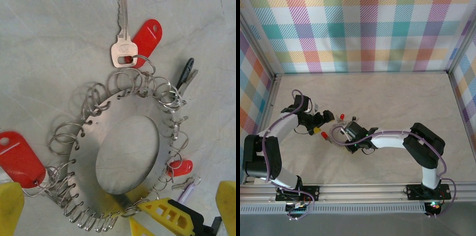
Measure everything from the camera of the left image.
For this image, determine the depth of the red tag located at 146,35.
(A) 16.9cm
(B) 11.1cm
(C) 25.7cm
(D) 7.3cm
A
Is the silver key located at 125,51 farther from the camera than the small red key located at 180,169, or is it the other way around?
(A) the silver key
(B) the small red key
B
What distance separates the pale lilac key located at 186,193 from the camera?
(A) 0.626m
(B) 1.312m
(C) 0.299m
C
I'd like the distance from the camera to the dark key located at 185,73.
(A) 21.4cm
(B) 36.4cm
A
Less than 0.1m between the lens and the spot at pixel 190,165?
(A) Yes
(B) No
B
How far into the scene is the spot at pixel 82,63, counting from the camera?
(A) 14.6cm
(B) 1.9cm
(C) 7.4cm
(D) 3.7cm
A
